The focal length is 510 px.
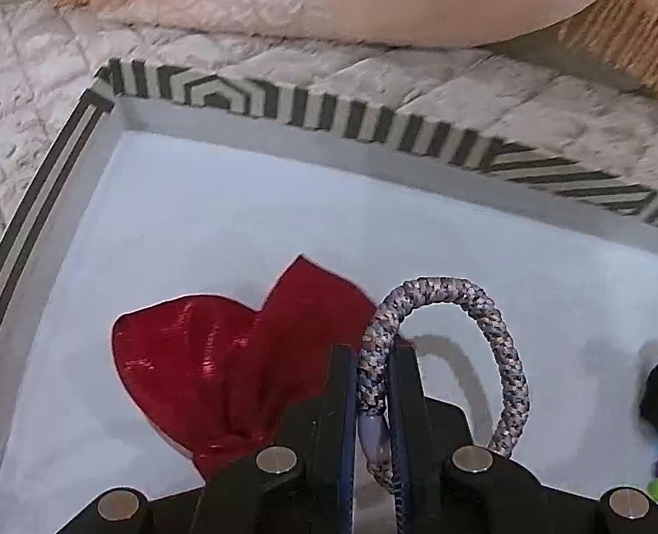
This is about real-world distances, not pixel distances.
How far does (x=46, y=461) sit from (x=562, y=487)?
170 mm

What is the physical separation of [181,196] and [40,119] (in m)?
0.085

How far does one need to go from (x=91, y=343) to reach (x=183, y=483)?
0.177 feet

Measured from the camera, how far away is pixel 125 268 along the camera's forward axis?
16.6 centimetres

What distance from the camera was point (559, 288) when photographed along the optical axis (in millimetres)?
185

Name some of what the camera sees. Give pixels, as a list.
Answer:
- grey braided hair tie (447,338)

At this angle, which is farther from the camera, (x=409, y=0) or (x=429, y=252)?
(x=409, y=0)

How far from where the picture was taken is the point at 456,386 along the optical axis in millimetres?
163

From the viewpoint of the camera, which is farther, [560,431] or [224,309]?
[560,431]

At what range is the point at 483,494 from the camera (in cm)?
6.9

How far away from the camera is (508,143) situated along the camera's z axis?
170mm

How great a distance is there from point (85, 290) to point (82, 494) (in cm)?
6.8

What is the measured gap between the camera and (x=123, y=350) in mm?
124

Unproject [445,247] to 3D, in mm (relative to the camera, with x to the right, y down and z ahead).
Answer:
(43, -7, 186)

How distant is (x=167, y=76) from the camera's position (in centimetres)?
16.8

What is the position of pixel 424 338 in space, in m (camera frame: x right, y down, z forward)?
(0.032, 0.024, 0.169)

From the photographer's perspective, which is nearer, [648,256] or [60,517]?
[60,517]

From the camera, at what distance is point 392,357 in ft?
0.386
